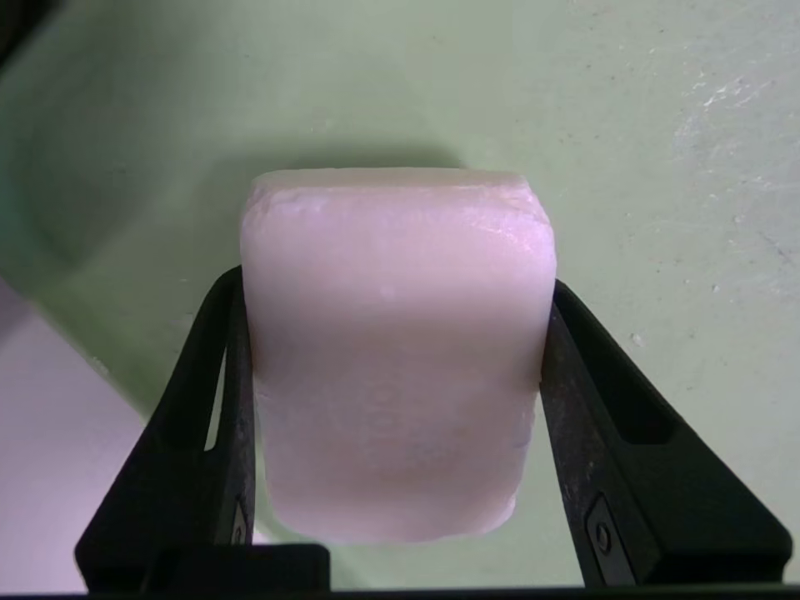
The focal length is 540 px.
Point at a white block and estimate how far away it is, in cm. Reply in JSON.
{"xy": [398, 257], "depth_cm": 10.4}
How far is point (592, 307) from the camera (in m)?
0.140
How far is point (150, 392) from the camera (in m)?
0.158
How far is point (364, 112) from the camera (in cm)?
12.5
